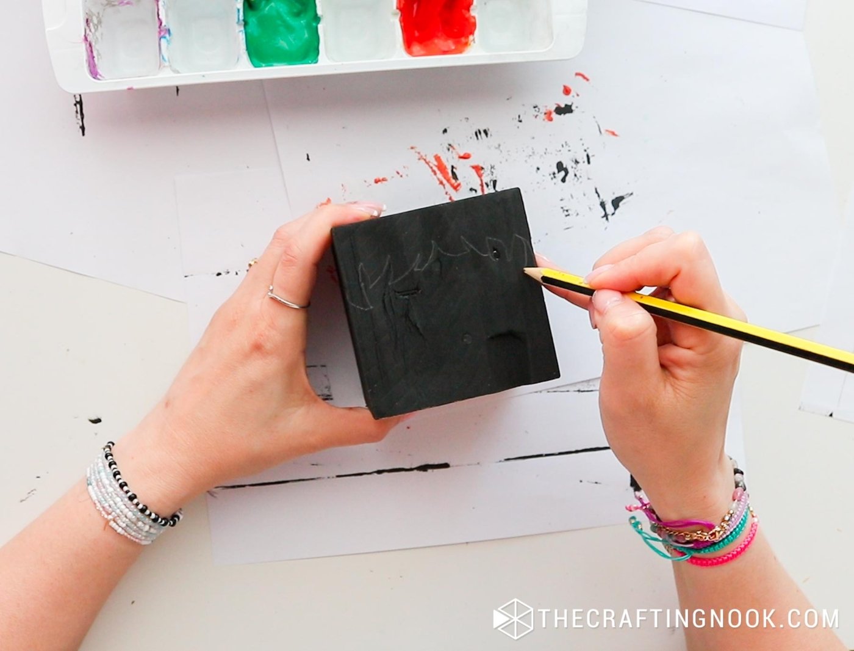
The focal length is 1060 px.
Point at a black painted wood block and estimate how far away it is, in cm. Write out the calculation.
Pixel: (443, 303)
Edges: (429, 405), (459, 202)
Span in the image = sqrt((459 - 429)^2 + (405 - 202)^2) = 205 px
Physical span ≈ 9.1 cm
Depth = focal length * physical span / span in the image = 1060 * 9.1 / 205 = 47.1 cm
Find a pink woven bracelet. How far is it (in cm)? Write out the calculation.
Pixel: (728, 554)
Edges: (693, 565), (758, 527)
Span in the image = sqrt((758 - 693)^2 + (565 - 527)^2) = 75 px
Physical span ≈ 3.3 cm
Depth = focal length * physical span / span in the image = 1060 * 3.3 / 75 = 46.6 cm
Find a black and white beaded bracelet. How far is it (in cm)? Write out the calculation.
Pixel: (133, 495)
Edges: (104, 446), (168, 526)
Span in the image = sqrt((168 - 104)^2 + (526 - 446)^2) = 102 px
Physical span ≈ 4.8 cm
Depth = focal length * physical span / span in the image = 1060 * 4.8 / 102 = 49.9 cm
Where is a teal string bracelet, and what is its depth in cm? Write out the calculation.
Pixel: (655, 540)
Edges: (629, 523), (687, 559)
Span in the image = sqrt((687 - 629)^2 + (559 - 523)^2) = 68 px
Physical span ≈ 3.1 cm
Depth = focal length * physical span / span in the image = 1060 * 3.1 / 68 = 48.3 cm
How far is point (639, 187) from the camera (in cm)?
53.6
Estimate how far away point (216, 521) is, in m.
0.529
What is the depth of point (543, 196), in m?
0.532
